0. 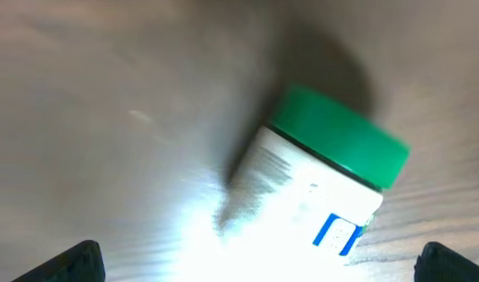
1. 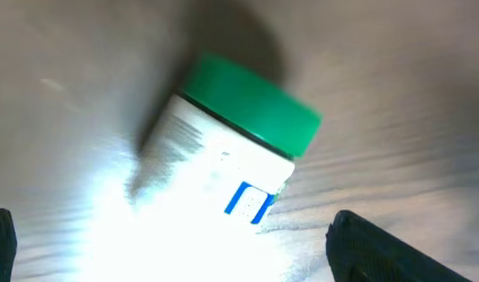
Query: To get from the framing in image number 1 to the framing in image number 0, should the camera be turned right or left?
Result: left
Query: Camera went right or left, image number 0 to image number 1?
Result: right
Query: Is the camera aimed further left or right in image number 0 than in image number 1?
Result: left
